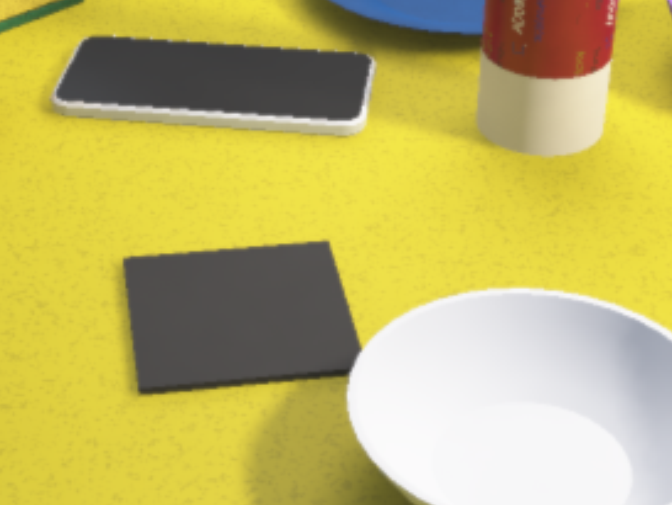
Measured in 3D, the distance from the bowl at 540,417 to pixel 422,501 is 3.7 inches.
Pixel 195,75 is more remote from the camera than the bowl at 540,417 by 7.9 inches.
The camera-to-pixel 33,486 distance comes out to 22.8 inches.
